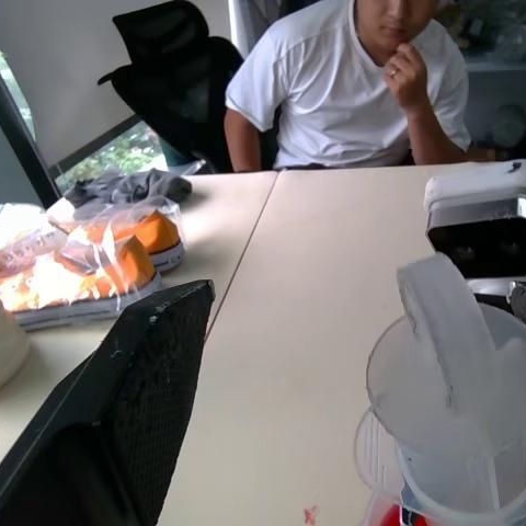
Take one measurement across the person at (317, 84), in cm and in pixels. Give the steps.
Physical size ≈ 56.1 cm
Endpoints: (228, 88), (468, 79)
Size in pixels = sqrt((468 - 228)^2 + (88 - 79)^2) = 240 px
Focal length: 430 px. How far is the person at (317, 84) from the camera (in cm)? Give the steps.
Depth = focal length * physical size / size in pixels = 430 * 56.1 / 240 = 100.5 cm
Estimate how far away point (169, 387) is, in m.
0.075
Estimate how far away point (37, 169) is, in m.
0.937
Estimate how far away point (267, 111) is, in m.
1.024
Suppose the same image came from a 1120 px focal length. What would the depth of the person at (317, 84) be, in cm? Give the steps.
Depth = focal length * physical size / size in pixels = 1120 * 56.1 / 240 = 261.8 cm
